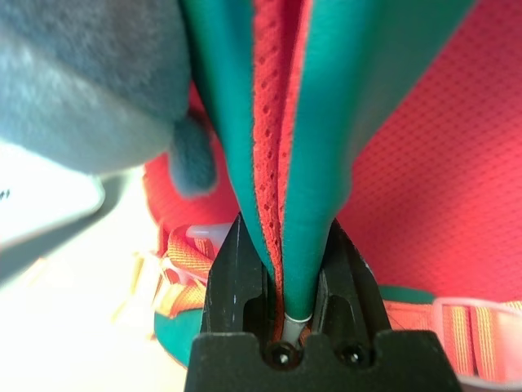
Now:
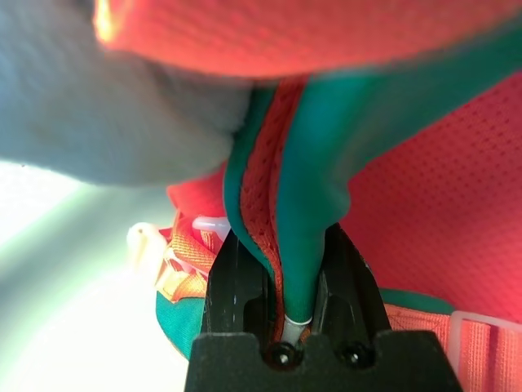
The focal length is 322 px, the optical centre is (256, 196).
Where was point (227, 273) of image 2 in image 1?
on the gripper
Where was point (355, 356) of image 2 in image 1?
on the gripper
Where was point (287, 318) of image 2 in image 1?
moved
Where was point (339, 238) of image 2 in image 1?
on the gripper
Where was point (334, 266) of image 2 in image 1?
on the gripper
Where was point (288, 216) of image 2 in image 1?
moved
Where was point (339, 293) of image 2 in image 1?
on the gripper
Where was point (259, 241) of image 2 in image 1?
moved
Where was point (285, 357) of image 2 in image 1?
on the gripper
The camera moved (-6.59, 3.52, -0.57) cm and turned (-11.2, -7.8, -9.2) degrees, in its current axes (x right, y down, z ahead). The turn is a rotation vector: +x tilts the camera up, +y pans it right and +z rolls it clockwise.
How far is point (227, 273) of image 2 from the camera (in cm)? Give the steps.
In image 1: it moves with the camera, so can't triangulate
Depth: about 8.4 cm
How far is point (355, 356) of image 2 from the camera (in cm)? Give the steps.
In image 1: it moves with the camera, so can't triangulate
Depth: about 6.3 cm
